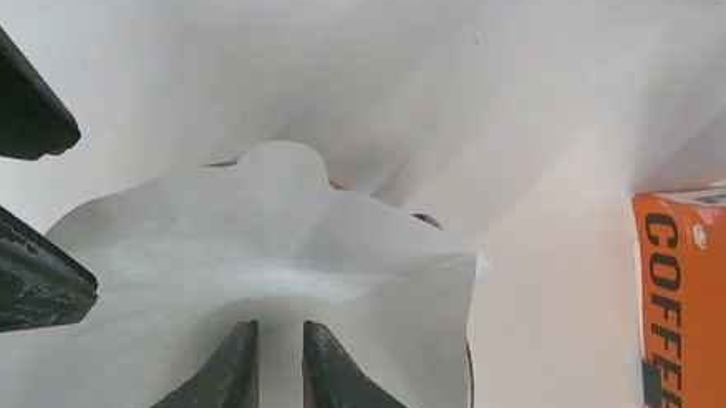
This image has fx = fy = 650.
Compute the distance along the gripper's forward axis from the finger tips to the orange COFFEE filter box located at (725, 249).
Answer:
0.082 m
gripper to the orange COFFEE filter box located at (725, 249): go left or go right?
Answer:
Right
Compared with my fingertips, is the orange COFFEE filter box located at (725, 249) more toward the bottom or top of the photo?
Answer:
Top
